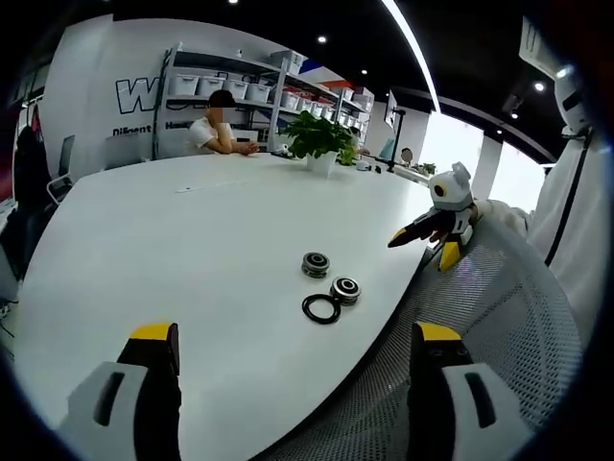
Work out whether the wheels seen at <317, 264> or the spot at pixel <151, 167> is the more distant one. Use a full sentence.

Given the wheels seen at <317, 264> and the spot at pixel <151, 167>, the farther one from the lens is the spot at pixel <151, 167>.

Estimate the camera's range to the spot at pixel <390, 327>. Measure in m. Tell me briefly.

The depth of the spot at pixel <390, 327> is 0.25 m.

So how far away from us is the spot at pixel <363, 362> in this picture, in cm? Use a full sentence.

The distance from the camera to the spot at pixel <363, 362> is 20 cm.

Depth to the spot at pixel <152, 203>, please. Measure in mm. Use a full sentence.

The camera sees the spot at pixel <152, 203> at a depth of 415 mm.

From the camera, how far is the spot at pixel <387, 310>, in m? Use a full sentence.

The camera sees the spot at pixel <387, 310> at a depth of 0.26 m.

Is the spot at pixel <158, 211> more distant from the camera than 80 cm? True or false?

False.

